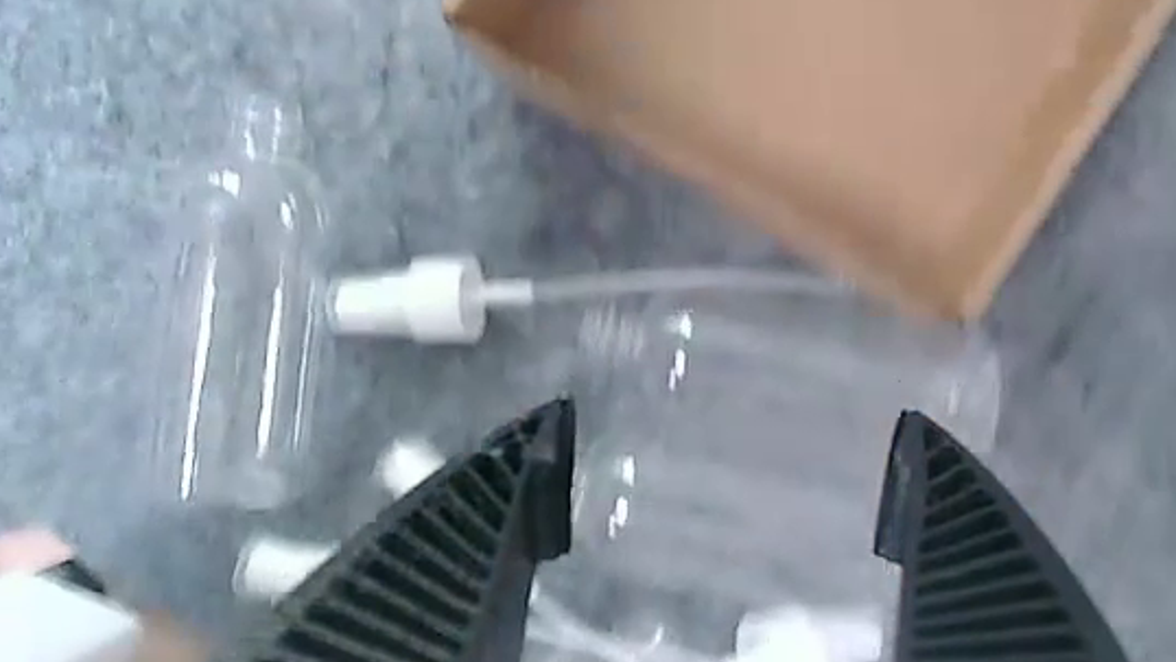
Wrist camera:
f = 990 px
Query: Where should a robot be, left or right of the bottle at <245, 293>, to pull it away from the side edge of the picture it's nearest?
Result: Right.
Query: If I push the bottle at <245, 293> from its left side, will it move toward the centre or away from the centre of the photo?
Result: Toward the centre.
